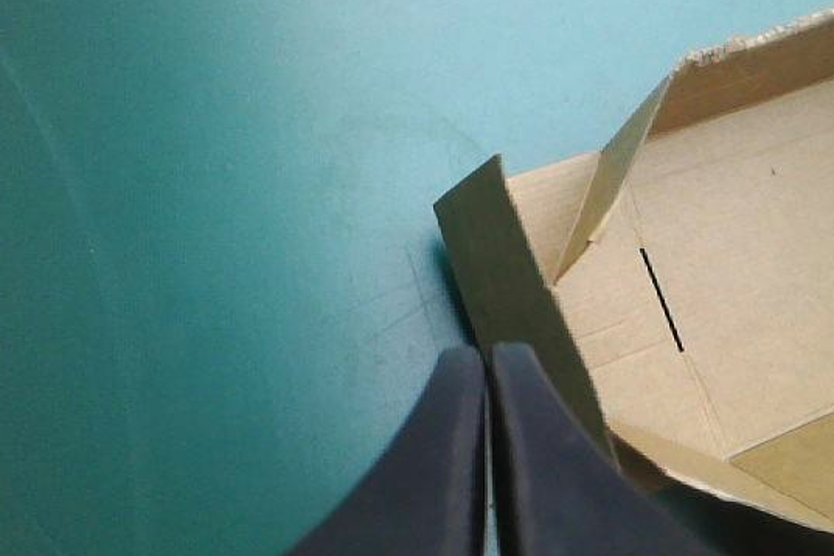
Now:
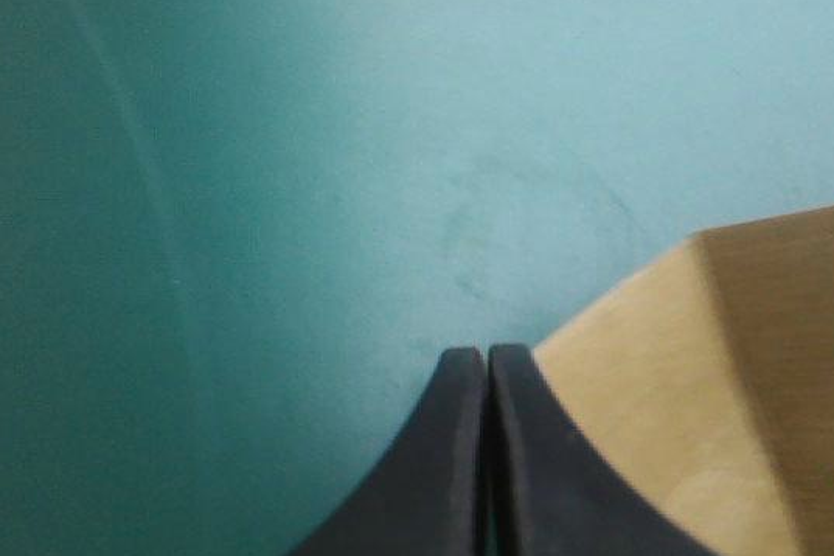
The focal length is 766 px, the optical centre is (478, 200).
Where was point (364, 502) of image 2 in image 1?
on the gripper
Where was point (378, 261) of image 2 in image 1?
[266, 213]
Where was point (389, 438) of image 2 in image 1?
[290, 349]
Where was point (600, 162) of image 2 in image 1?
[447, 107]
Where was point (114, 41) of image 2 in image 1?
[26, 70]
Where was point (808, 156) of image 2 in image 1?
[625, 76]
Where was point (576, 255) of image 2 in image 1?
[434, 185]
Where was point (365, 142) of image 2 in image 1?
[245, 119]
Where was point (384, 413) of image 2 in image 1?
[284, 331]
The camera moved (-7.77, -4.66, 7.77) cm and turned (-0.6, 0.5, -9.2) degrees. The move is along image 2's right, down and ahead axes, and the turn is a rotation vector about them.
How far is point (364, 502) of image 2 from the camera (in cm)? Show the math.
Match in image 1: it moves with the camera, so can't triangulate
Estimated depth ≈ 7.6 cm
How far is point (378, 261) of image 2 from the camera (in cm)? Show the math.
Match in image 1: (266, 213)
Lens distortion: small
Corrected for the turn = (266, 213) rotated by (0.6, -0.5, 9.2) degrees = (260, 170)
Shift in x = 260 - 378 = -118 px
Pixels from centre = 260 - 478 = -218 px
Depth = (focal length * move right - pixels from centre * move ahead) / shift = (766 * (-7.77) - (-218) * 7.77) / (-118) = (-5951.82 - (-1693.86)) / (-118) = -4257.96 / (-118) = 36.1 cm
